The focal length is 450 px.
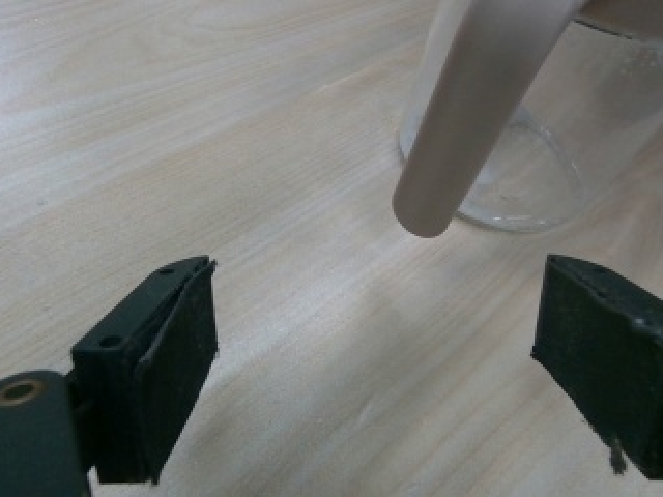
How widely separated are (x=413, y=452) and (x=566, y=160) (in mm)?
94

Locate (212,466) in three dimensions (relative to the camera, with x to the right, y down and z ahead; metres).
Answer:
(-0.029, 0.053, 0.108)

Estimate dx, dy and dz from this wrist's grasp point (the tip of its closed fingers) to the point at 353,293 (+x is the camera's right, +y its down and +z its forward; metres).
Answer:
(-0.006, 0.007, 0.027)

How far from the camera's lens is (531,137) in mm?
126

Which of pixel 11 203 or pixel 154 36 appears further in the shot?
pixel 154 36

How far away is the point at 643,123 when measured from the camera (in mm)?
122

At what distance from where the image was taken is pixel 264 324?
13.0 centimetres

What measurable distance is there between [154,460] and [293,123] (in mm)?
137

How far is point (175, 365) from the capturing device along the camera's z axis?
0.07 m

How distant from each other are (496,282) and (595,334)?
0.242ft

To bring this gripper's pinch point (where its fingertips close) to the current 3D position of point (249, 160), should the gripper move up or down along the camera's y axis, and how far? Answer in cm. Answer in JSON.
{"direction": "up", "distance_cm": 3.9}

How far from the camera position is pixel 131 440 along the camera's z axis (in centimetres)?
6.5

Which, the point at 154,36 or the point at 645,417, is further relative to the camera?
the point at 154,36

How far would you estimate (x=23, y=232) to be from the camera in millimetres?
136

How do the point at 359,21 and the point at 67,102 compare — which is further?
the point at 359,21

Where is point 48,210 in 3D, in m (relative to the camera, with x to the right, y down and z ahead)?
(-0.089, -0.012, 0.141)

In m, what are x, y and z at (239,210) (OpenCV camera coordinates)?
(-0.031, -0.013, 0.151)

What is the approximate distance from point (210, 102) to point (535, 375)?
0.499ft

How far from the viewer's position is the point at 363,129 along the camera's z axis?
18.1 centimetres

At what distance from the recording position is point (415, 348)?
131 mm

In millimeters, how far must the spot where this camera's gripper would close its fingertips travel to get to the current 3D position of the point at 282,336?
36

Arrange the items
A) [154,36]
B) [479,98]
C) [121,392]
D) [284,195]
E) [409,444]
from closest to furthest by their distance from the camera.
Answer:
[121,392], [479,98], [409,444], [284,195], [154,36]

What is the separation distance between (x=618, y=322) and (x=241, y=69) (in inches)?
6.80

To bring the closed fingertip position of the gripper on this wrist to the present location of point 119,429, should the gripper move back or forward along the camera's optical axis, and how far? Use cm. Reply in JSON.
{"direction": "back", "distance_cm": 4.8}

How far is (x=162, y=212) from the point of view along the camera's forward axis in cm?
14.7

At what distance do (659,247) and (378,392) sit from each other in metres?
0.12

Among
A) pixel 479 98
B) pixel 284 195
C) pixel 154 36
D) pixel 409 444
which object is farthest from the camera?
pixel 154 36
